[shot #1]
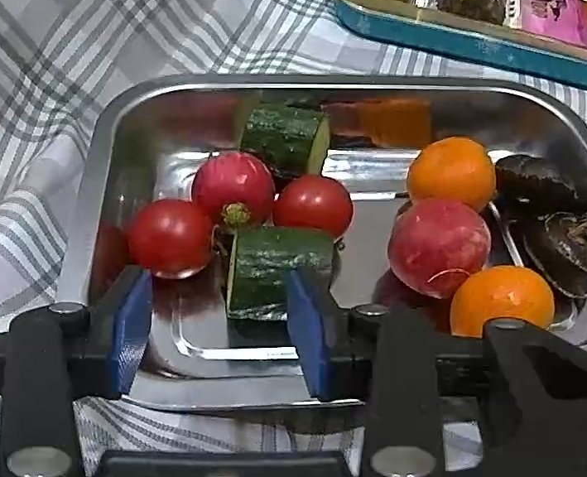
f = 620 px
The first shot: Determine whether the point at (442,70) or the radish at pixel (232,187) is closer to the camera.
the radish at pixel (232,187)

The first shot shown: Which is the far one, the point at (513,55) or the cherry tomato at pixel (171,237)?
the point at (513,55)

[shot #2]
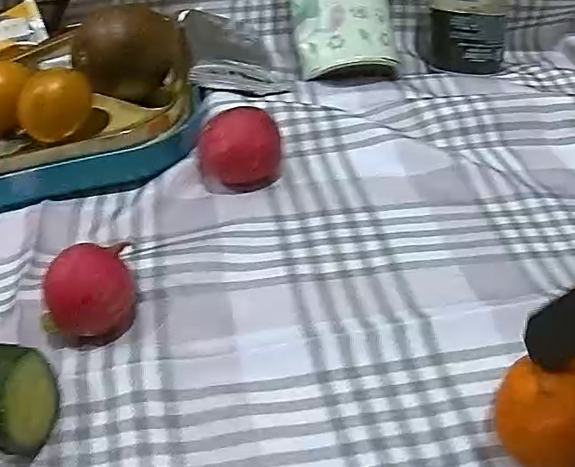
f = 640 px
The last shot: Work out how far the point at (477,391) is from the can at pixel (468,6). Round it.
0.29 m

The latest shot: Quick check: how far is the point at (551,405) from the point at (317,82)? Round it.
0.28 m

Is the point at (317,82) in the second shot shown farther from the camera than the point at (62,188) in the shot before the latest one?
yep

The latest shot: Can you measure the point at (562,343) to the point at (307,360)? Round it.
0.09 m

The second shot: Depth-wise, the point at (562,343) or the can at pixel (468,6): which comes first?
the point at (562,343)

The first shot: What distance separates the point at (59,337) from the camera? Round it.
0.09 m

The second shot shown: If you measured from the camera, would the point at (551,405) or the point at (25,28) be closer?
the point at (551,405)

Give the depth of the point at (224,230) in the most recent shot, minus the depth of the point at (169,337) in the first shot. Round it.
0.05 m

